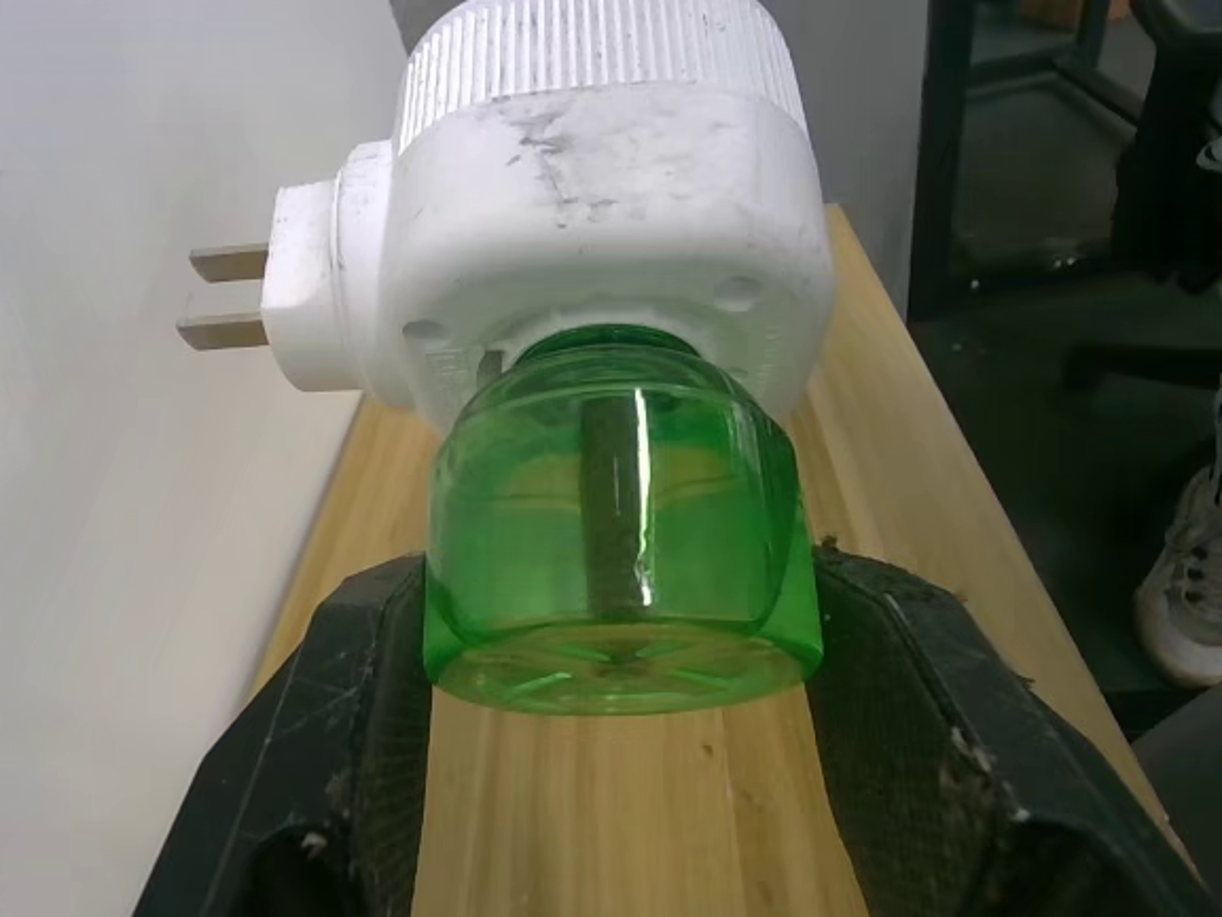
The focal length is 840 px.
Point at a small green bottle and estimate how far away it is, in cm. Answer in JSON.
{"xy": [621, 555], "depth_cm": 7.4}
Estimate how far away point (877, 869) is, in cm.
7.4
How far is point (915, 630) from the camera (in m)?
0.07
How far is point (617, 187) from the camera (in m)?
0.08
